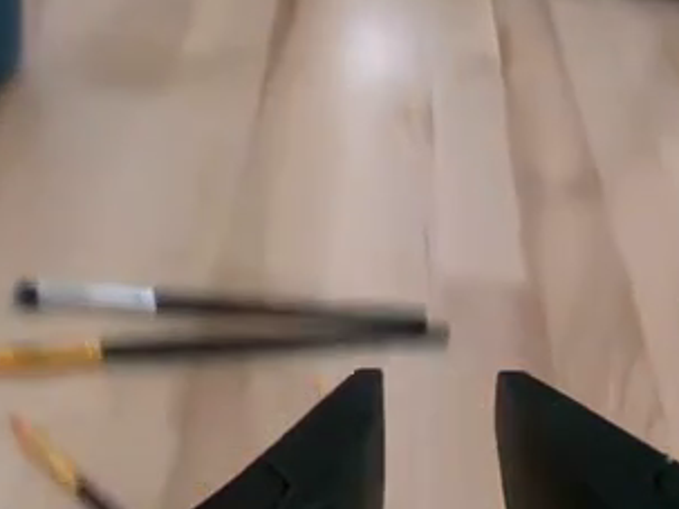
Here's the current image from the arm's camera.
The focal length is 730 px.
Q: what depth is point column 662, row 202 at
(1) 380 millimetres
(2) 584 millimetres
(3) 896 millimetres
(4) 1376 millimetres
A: (1)
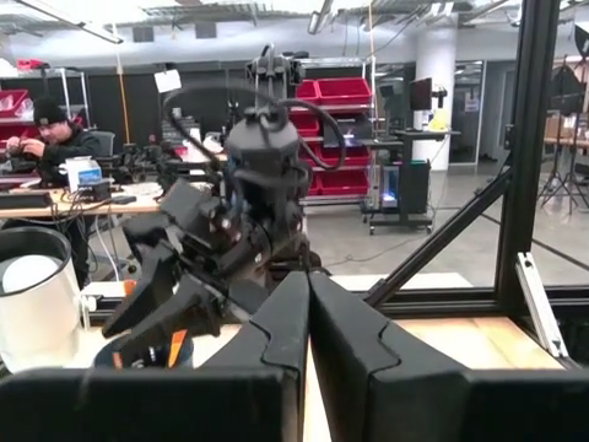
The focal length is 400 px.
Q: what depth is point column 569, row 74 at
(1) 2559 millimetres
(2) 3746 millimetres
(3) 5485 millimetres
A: (2)
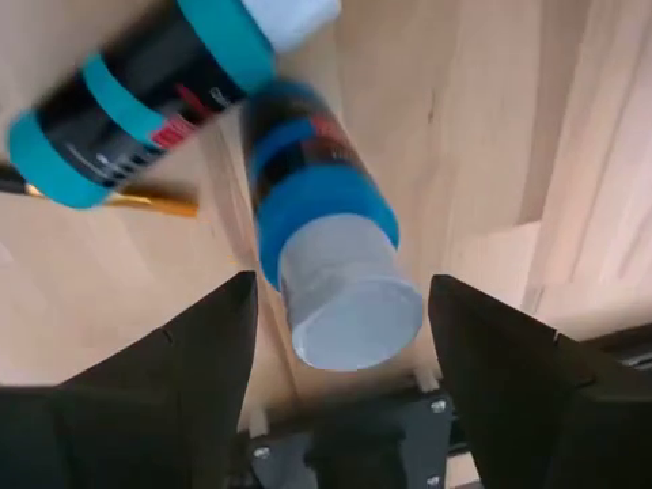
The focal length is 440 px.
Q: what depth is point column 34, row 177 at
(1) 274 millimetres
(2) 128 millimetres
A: (2)
